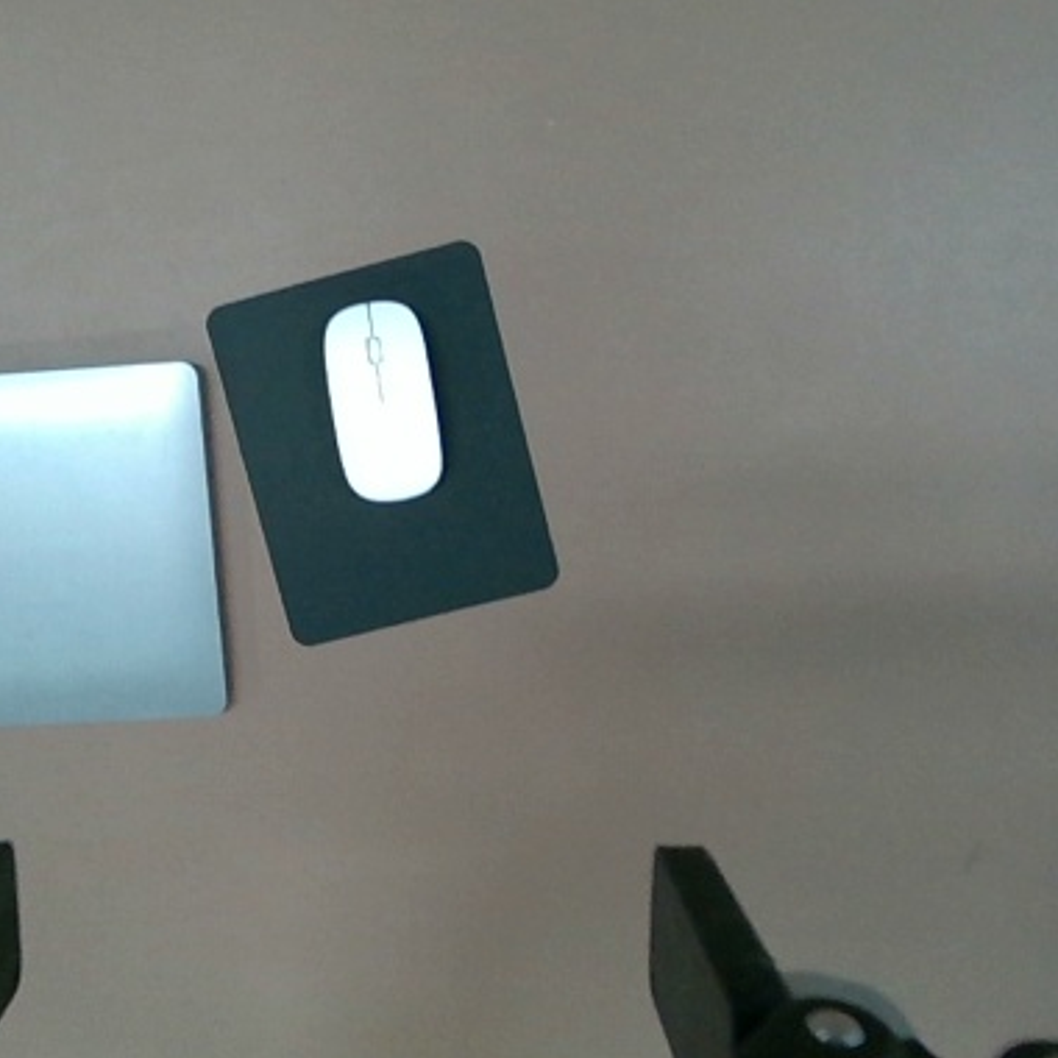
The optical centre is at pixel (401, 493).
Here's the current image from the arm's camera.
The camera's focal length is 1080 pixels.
**Question:** Report x, y, z in millimetres for the mouse, relative to the camera, with axes x right, y down, z forward.
**Answer:** [-9, -52, 611]

